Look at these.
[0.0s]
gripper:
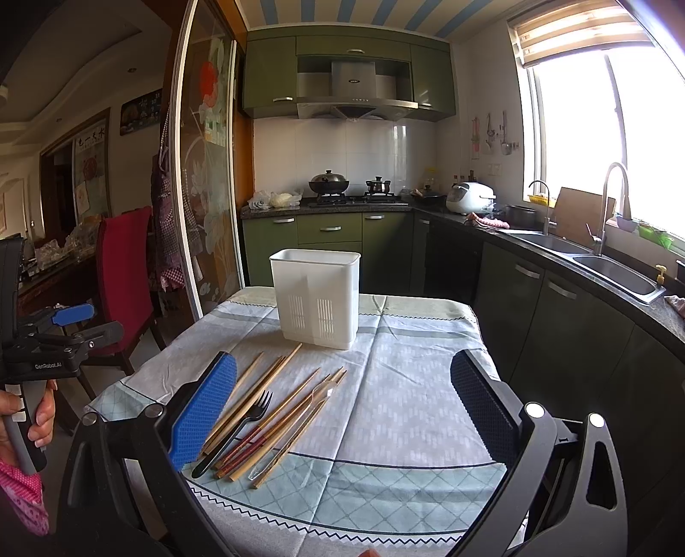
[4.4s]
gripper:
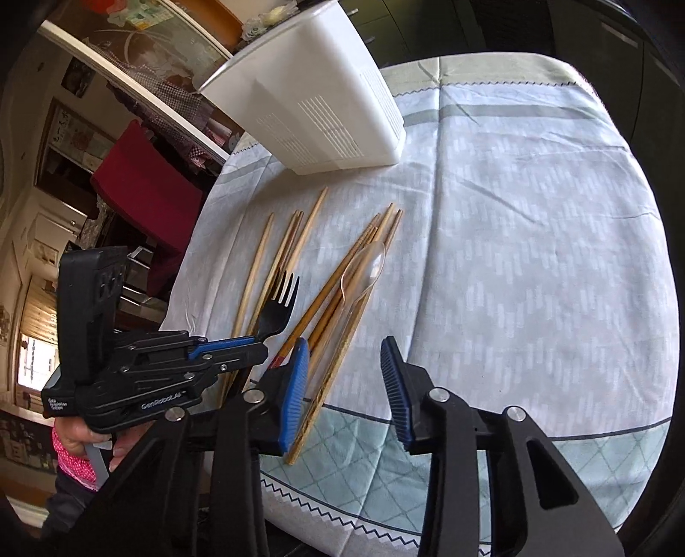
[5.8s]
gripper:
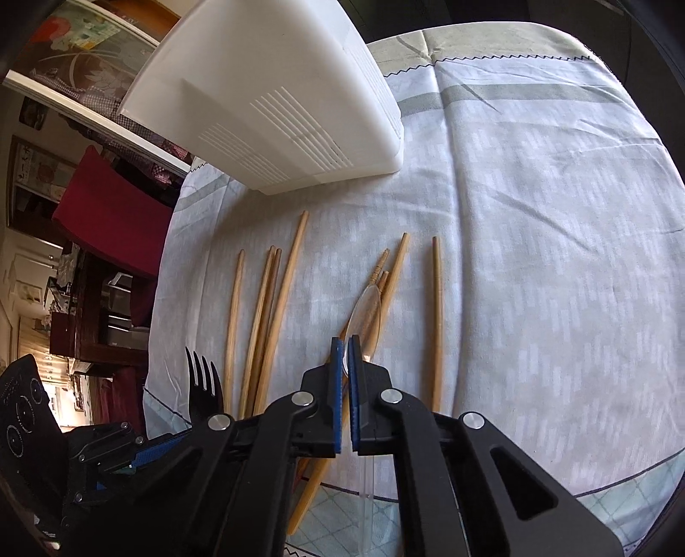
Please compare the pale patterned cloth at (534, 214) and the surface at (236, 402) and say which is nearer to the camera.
the pale patterned cloth at (534, 214)
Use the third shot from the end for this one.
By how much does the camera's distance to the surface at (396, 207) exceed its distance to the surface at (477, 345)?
142.7 cm
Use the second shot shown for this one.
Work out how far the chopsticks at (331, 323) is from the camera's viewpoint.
20.1 cm
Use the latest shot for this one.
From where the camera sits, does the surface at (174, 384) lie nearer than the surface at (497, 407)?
no
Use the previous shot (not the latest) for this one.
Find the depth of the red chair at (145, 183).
80.6 cm
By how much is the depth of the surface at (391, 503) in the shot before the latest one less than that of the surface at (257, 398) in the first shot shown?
20.4 cm
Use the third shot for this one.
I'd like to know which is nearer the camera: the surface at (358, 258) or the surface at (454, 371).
the surface at (454, 371)
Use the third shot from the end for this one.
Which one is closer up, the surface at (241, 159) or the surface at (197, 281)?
the surface at (197, 281)
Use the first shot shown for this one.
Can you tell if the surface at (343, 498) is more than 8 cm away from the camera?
yes
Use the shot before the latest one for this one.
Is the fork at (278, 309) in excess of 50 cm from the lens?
no
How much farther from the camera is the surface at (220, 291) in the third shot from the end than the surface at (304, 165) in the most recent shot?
122.5 cm
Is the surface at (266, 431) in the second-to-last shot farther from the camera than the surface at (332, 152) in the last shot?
no
